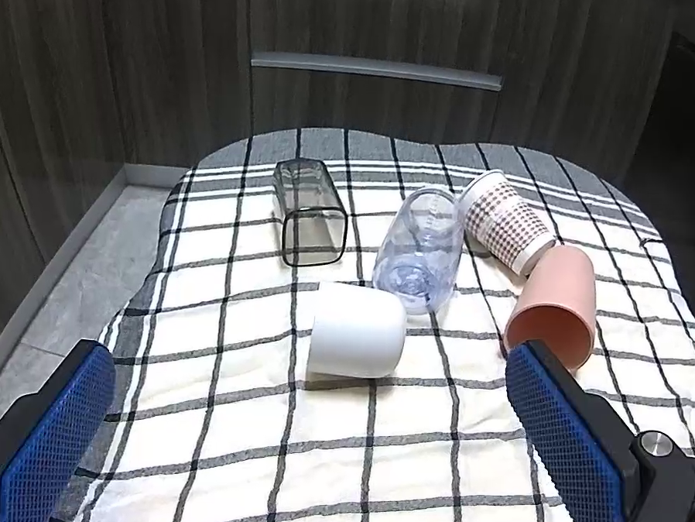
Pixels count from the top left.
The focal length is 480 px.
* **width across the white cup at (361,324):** 6.4 centimeters.
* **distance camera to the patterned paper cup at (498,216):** 42.8 centimeters.
